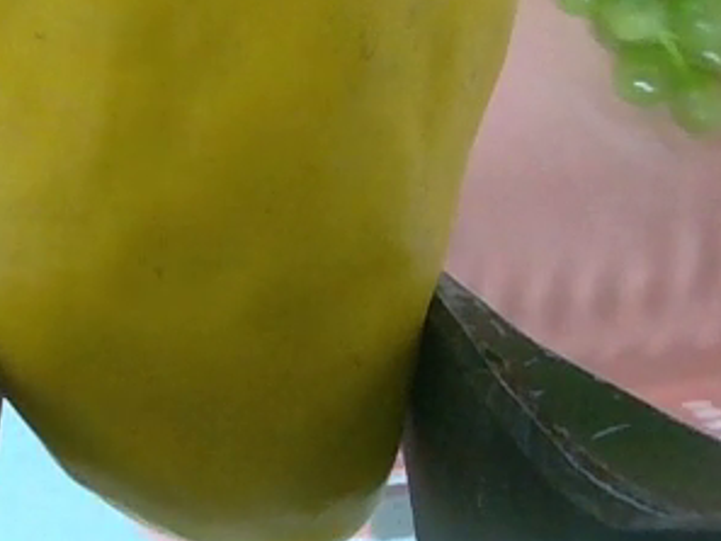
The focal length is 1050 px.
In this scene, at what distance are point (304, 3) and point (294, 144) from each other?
0.01 m

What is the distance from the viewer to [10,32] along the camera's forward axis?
87 millimetres

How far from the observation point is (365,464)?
12.4 cm

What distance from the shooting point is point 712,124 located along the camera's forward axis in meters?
0.34

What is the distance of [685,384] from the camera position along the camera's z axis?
0.34 meters

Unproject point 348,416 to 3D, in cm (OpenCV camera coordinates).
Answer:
(-0.2, 1.5, 11.6)

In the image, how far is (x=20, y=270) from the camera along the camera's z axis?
0.326 ft

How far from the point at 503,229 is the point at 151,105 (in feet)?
0.88

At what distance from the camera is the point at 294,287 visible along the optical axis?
10.1cm

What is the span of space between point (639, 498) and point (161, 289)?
1.82 inches

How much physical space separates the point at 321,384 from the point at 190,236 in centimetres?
2.4

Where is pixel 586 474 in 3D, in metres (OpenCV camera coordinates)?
(0.016, 0.015, 0.082)

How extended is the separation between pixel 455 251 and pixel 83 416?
25.1cm

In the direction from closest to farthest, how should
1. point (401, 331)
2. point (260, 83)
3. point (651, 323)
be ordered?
1. point (260, 83)
2. point (401, 331)
3. point (651, 323)

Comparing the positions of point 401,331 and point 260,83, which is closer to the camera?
point 260,83

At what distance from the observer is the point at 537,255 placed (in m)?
0.35

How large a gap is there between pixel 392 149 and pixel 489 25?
18 millimetres

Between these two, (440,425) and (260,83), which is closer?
(260,83)

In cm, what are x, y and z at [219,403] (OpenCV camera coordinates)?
(-1.5, 1.3, 10.8)

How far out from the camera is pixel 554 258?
0.35 meters

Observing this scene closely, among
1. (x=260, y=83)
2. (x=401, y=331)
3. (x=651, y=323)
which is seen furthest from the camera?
(x=651, y=323)

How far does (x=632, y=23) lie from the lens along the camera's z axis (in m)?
0.32
